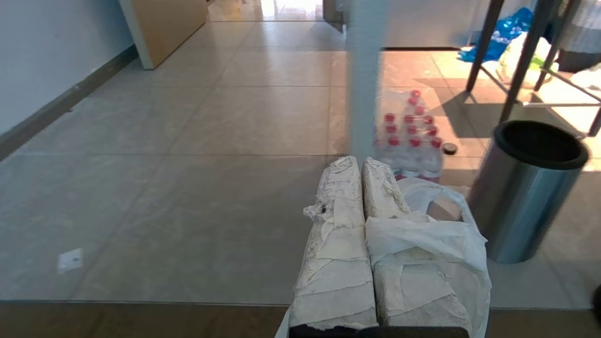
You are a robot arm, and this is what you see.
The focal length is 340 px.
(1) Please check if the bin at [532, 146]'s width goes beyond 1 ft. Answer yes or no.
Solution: no
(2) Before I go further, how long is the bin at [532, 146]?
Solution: 1.1 ft
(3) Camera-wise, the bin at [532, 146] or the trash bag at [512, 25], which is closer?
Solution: the bin
